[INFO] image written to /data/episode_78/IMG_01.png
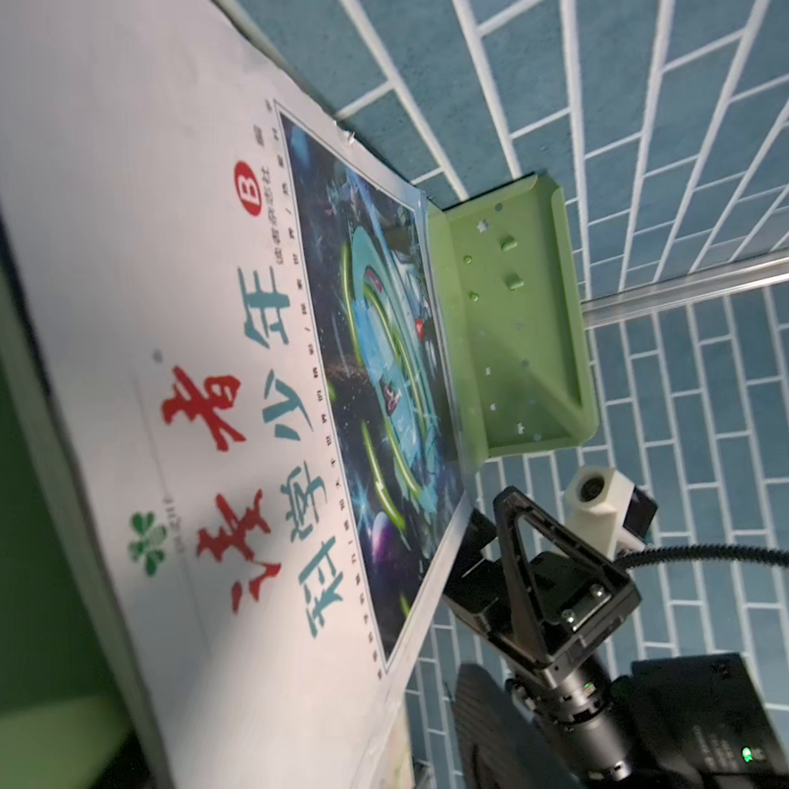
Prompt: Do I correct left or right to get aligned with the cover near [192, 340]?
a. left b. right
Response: a

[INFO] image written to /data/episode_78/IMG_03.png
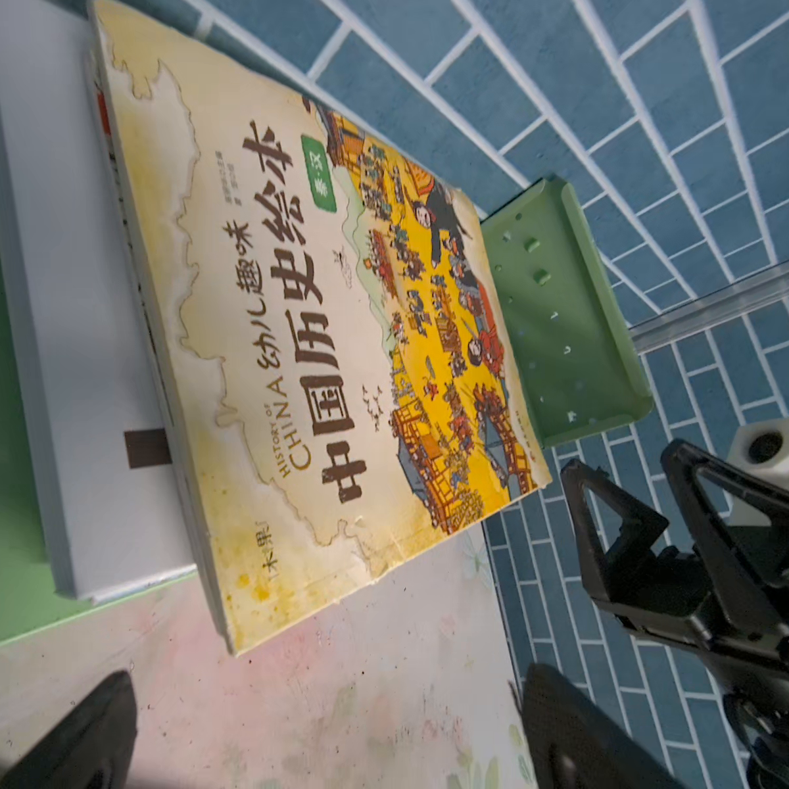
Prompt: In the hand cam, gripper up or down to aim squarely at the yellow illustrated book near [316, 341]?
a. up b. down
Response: a

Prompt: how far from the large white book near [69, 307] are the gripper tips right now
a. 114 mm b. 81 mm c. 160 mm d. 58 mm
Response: a

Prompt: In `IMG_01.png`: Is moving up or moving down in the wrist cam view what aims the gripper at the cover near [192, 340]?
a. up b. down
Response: a

